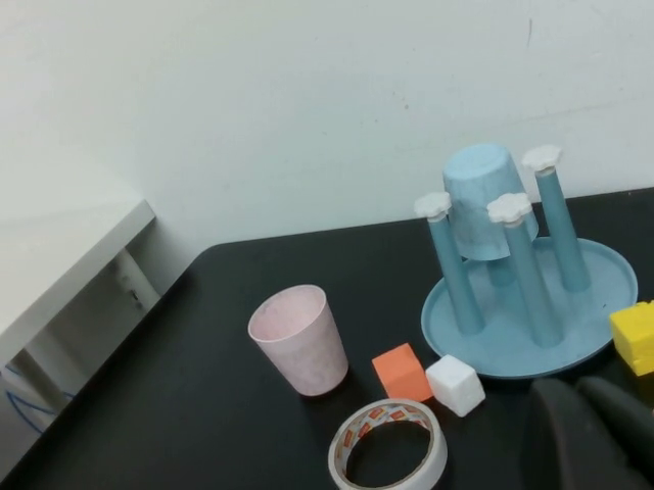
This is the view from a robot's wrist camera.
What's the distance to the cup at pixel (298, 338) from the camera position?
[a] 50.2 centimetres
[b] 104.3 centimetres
a
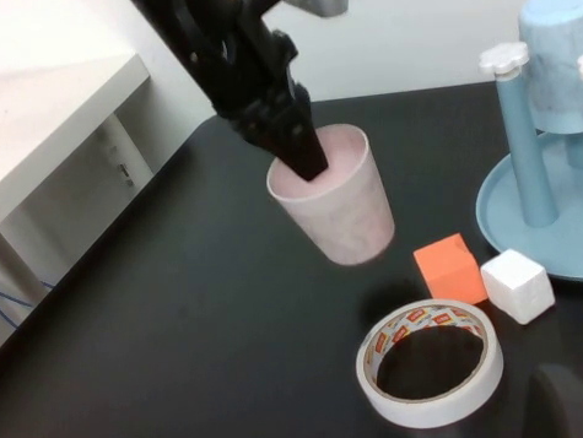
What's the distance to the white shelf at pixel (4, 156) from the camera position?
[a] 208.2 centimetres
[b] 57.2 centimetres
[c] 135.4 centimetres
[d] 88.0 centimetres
d
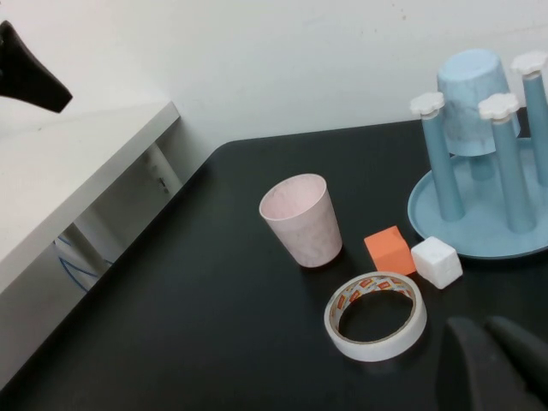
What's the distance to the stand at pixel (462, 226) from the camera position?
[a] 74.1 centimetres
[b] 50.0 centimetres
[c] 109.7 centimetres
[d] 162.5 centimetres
b
